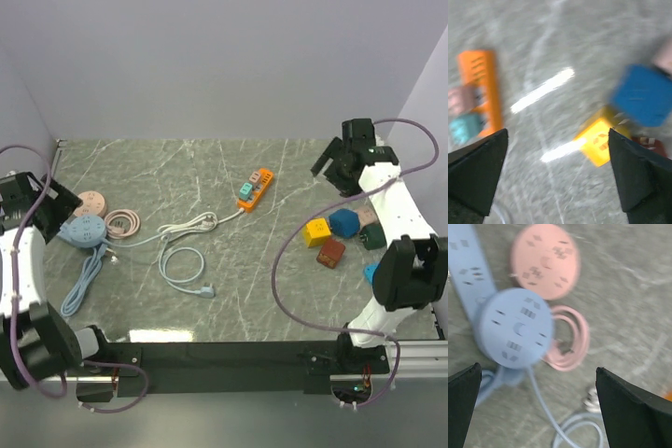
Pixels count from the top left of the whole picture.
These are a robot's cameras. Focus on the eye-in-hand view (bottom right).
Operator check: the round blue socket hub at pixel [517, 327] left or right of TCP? For the round blue socket hub at pixel [517, 327], it's left.
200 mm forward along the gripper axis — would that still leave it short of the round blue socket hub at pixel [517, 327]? No
